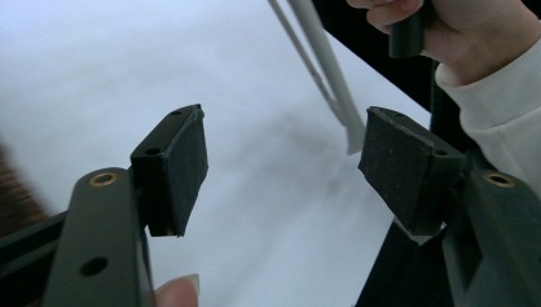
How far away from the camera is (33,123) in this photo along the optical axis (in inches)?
9.03

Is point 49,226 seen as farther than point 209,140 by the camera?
No

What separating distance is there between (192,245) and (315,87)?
0.306 meters

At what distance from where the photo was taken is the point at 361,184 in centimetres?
35.1

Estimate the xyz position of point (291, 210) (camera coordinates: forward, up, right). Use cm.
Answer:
(28.6, -5.8, 2.2)

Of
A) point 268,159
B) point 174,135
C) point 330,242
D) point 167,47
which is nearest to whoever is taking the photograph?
point 174,135

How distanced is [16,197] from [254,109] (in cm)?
27.0

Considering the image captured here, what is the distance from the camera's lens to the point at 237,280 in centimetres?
22.5

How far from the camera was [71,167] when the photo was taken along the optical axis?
0.728ft

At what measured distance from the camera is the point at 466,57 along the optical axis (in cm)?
21.6

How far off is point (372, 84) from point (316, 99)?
165mm

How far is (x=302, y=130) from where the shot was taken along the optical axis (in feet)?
1.200

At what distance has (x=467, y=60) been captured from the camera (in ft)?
0.713

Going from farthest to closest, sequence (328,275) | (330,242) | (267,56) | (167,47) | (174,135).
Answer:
(267,56)
(167,47)
(330,242)
(328,275)
(174,135)

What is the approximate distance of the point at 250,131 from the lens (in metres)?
0.325

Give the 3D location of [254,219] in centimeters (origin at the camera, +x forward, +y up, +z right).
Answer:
(26.3, -6.2, -1.5)

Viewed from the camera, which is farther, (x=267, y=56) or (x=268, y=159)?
(x=267, y=56)

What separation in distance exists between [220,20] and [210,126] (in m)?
0.220

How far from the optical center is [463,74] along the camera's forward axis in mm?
230

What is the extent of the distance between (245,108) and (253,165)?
0.270 feet

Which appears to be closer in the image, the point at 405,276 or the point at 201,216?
the point at 201,216

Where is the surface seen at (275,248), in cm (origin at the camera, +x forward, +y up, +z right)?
(25.5, -8.6, 0.4)

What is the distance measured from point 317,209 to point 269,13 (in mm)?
390
